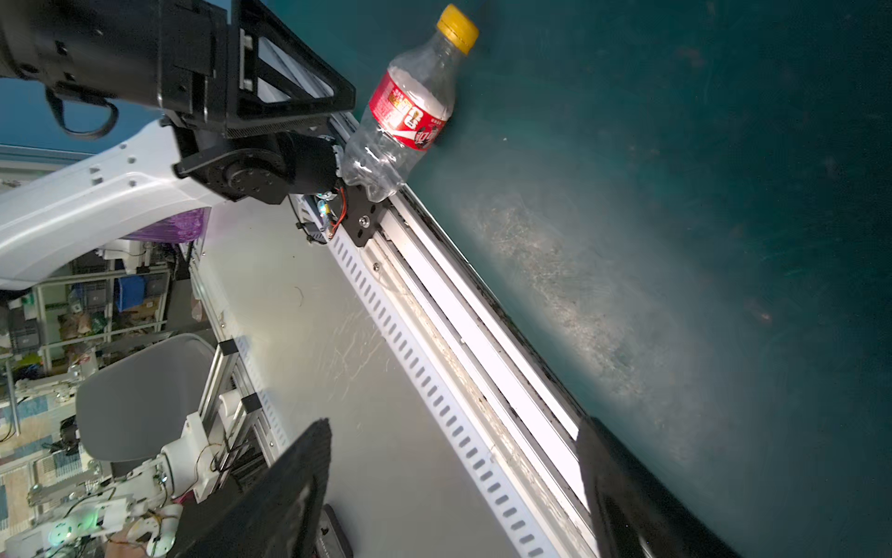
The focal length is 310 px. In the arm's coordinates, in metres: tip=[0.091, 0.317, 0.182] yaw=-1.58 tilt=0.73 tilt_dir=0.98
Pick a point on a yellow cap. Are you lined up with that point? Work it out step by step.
Yellow cap: pixel (453, 24)
Spot straight below the gripper: (583, 311)
Error right in the picture ≈ -0.086 m
Error up in the picture ≈ 0.197 m
Picture right, in the arm's axes = (cos(yaw), sin(yaw)) = (cos(-1.58), sin(-1.58)) = (-0.009, -1.000)
Picture up, in the arm's axes = (-sin(yaw), cos(yaw)) = (1.000, -0.009)
Move = error right × picture right + error up × picture up = -0.086 × (-0.009, -1.000) + 0.197 × (1.000, -0.009) = (0.198, 0.084) m
Target = tip + move = (0.091, 0.317) + (0.198, 0.084) = (0.289, 0.401) m
Length of the move = √(0.198² + 0.084²) = 0.215 m
Lined up (within 0.02 m)? 0.215 ≥ 0.02, so no
